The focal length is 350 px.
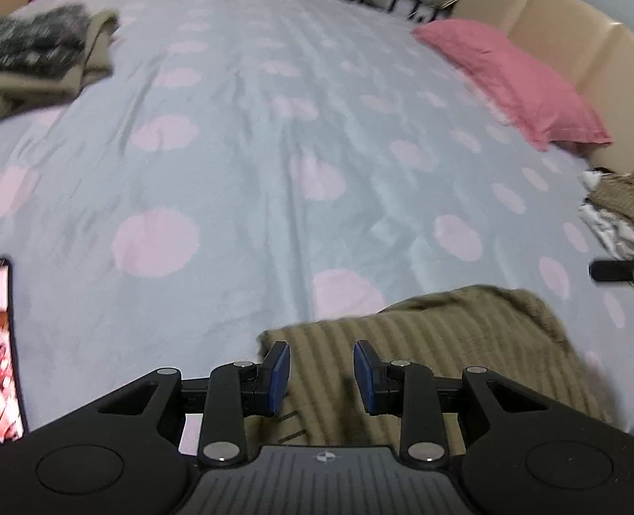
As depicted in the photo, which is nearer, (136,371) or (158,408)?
(158,408)

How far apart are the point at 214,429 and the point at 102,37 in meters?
0.53

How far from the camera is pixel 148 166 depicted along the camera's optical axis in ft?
0.93

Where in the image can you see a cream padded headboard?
(594, 44)

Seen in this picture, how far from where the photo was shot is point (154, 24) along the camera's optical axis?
0.51 metres

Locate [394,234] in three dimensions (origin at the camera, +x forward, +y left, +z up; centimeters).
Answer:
(32.5, -7.3, 2.2)

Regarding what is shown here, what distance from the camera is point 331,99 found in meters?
0.46

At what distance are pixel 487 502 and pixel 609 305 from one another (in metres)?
0.55

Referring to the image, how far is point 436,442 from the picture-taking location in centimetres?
6.0

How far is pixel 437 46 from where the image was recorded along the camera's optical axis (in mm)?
904

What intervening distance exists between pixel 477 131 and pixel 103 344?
0.65 m

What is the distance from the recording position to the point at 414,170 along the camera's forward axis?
1.344 feet

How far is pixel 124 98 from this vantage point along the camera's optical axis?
33.6cm

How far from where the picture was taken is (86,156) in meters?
0.27

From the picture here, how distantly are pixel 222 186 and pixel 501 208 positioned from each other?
1.179 feet

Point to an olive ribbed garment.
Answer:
[454, 342]

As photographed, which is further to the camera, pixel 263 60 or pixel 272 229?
pixel 263 60

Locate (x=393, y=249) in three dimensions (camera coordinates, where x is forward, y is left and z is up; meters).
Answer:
(0.313, -0.070, 0.008)

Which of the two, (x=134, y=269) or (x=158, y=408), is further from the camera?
(x=134, y=269)
